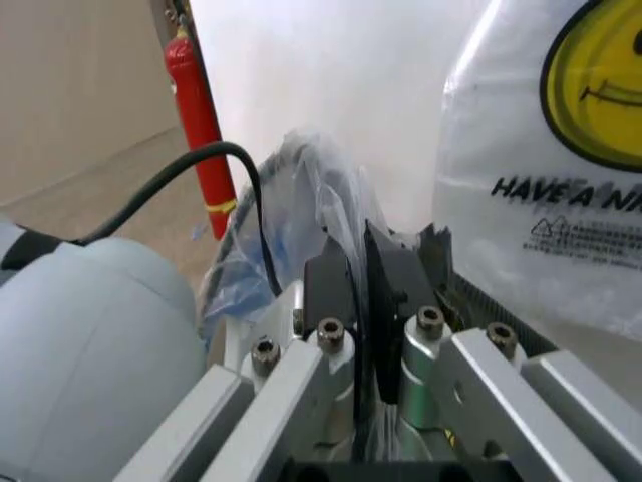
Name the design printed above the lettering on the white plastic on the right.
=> a yellow smiley face
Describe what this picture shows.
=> A metal robot gripper points toward clear and white plastic bags, with a black cable arching on the left and a red cylinder standing in the background.
Please report the distance between the lens and point (90,147). Reply in plain English.
=> The estimated depth of point (90,147) from the camera is 5.7 ft.
Point (117,176) — depth? Reply in plain English.
=> Point (117,176) is at a depth of 5.3 ft.
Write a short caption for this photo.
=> Robot gripper among plastic bags
How far back from the lens is point (219,173)? Reply in plain English.
=> In this image, the depth of point (219,173) is roughly 2.9 ft.
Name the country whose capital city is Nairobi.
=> Nairobi is the capital of Kenya.
I need to know which of the red cylinder seen at (201,121) and point (259,40) is farther from the camera. Reply in plain English.
=> Between point (259,40) and the red cylinder seen at (201,121), the one that lies farther from the camera is the red cylinder seen at (201,121).
